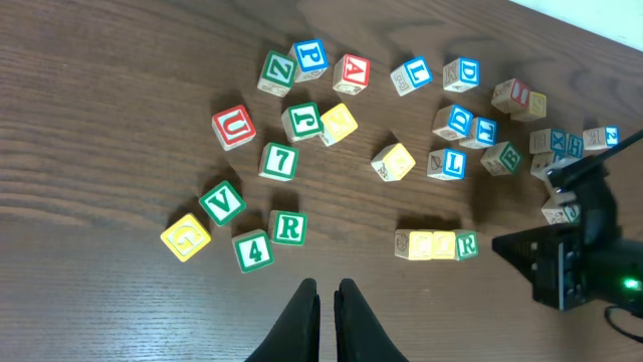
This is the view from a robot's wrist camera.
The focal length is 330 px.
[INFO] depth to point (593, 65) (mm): 516
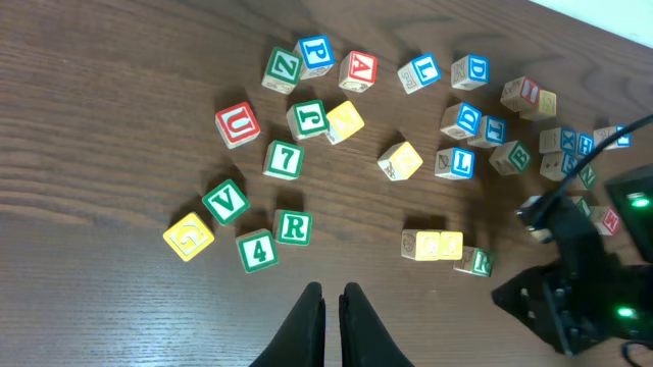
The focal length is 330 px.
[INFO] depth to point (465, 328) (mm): 399
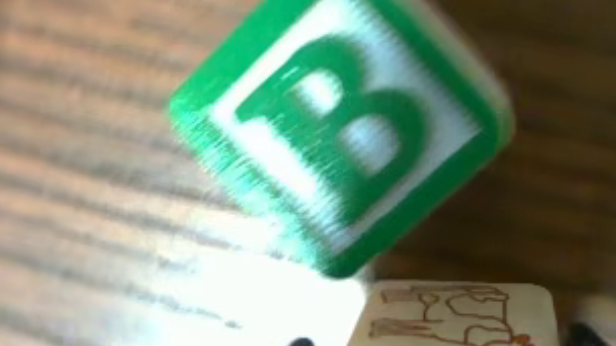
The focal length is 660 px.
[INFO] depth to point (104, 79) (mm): 116
